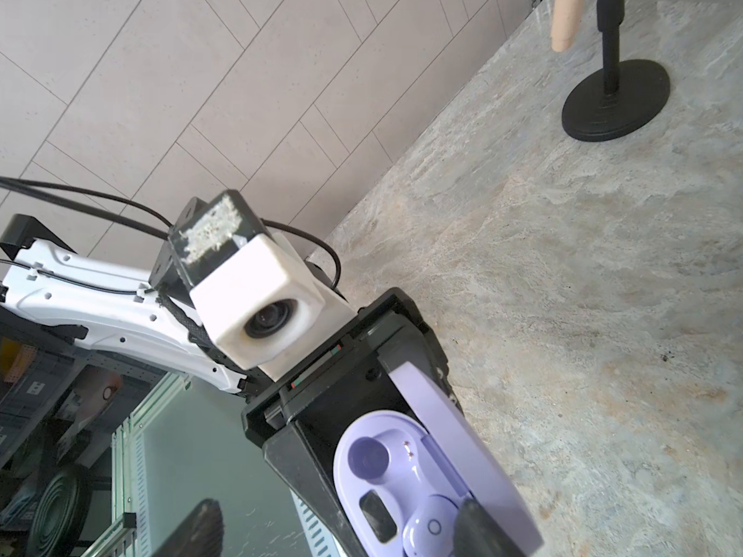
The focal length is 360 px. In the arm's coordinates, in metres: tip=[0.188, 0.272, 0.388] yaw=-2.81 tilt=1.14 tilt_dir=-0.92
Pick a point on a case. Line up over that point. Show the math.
Case: pixel (390, 473)
Spot straight below the gripper: (392, 531)
Offset right in the image ≈ 0.001 m
Offset up in the image ≈ 0.018 m
Image right, in the arm's axes = (cos(yaw), sin(yaw)) = (cos(-2.81), sin(-2.81)) = (-0.946, -0.326)
Image up, in the arm's axes = (-sin(yaw), cos(yaw)) = (0.326, -0.946)
Move = offset right * image right + offset up * image up = 0.001 * (-0.946, -0.326) + 0.018 * (0.326, -0.946) = (0.005, -0.017) m
New position = tip + move = (0.188, 0.272) + (0.005, -0.017) = (0.193, 0.255) m
Distance to move = sqrt(0.005^2 + (-0.017)^2) = 0.018 m
Lined up already (within 0.02 m)? 0.018 < 0.02, so yes
